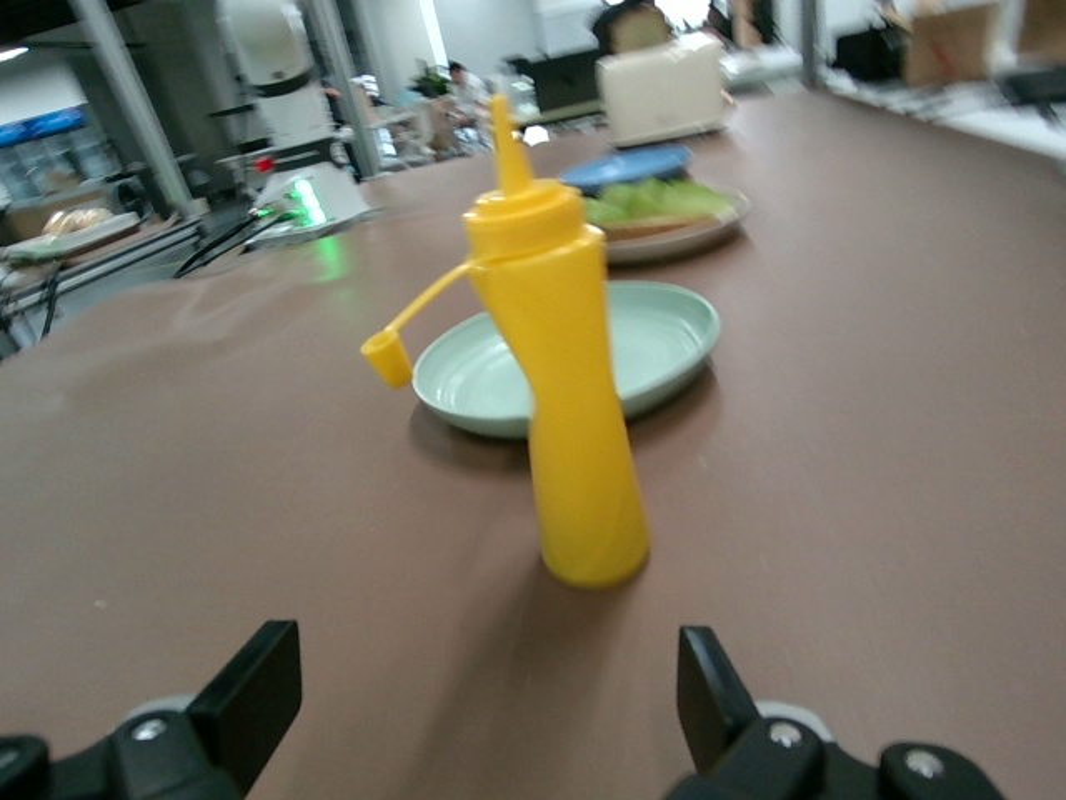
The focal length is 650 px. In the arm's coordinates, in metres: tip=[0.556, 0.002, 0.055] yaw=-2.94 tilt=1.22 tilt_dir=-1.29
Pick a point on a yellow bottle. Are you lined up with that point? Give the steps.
Yellow bottle: at (535, 267)
Going straight down, the gripper lands at: (541, 771)
Error right in the picture ≈ 0.027 m
Error up in the picture ≈ 0.072 m
Picture right, in the arm's axes = (cos(yaw), sin(yaw)) = (cos(-2.94), sin(-2.94)) = (-0.980, -0.200)
Picture up, in the arm's axes = (-sin(yaw), cos(yaw)) = (0.200, -0.980)
Move = error right × picture right + error up × picture up = 0.027 × (-0.980, -0.200) + 0.072 × (0.200, -0.980) = (-0.012, -0.076) m
Goal = tip + move = (0.556, 0.002) + (-0.012, -0.076) = (0.544, -0.074) m
Distance to move = √((-0.012)² + (-0.076)²) = 0.077 m
Lined up (within 0.02 m)? 0.077 ≥ 0.02, so no
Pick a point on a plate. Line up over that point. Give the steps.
Plate: at (663, 325)
Going straight down, the gripper lands at: (541, 771)
Error right in the picture ≈ 0.093 m
Error up in the picture ≈ 0.298 m
Picture right, in the arm's axes = (cos(yaw), sin(yaw)) = (cos(-2.94), sin(-2.94)) = (-0.980, -0.200)
Picture up, in the arm's axes = (-sin(yaw), cos(yaw)) = (0.200, -0.980)
Move = error right × picture right + error up × picture up = 0.093 × (-0.980, -0.200) + 0.298 × (0.200, -0.980) = (-0.032, -0.311) m
Goal = tip + move = (0.556, 0.002) + (-0.032, -0.311) = (0.524, -0.309) m
Distance to move = √((-0.032)² + (-0.311)²) = 0.313 m
Lined up before the move (within 0.02 m)? 0.313 ≥ 0.02, so no
